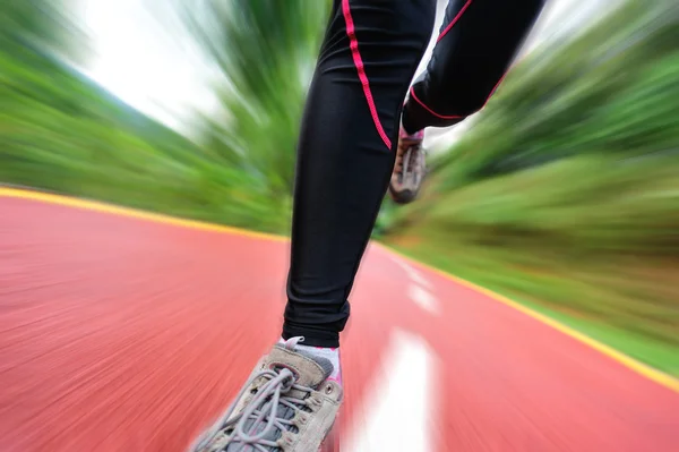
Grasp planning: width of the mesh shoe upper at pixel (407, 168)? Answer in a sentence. That'd be about 8 centimeters.
